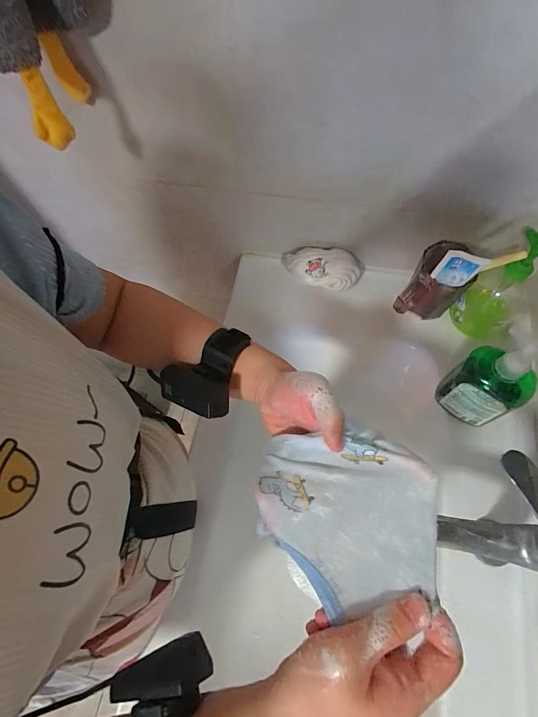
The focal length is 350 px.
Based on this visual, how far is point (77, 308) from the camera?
306 millimetres

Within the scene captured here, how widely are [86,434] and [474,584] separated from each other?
1.592 feet

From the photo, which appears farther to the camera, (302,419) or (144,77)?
(144,77)

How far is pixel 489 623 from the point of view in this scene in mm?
407

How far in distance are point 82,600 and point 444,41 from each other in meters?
0.537

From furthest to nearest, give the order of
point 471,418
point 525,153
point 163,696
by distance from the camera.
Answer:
point 471,418, point 525,153, point 163,696

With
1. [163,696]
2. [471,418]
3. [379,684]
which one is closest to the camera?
[379,684]

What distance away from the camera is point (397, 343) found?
57.1 centimetres

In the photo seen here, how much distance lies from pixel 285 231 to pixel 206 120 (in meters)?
0.188

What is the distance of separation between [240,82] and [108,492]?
429mm

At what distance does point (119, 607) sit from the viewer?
1.043 feet

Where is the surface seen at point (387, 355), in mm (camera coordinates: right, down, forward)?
(204, -4, 585)

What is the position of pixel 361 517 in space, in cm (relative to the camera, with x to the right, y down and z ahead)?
(6.8, 11.7, 24.9)

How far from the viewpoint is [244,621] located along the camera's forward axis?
1.604 ft

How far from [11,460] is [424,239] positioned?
0.558 meters

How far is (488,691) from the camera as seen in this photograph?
38.7cm

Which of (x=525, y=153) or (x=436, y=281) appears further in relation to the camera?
(x=436, y=281)

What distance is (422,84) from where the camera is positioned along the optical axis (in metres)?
0.346

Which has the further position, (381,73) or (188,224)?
(188,224)

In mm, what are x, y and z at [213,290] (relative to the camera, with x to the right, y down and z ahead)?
(-111, -138, 727)

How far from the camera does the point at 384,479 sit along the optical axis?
254 millimetres

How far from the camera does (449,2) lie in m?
0.284

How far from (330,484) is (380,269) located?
0.435 meters
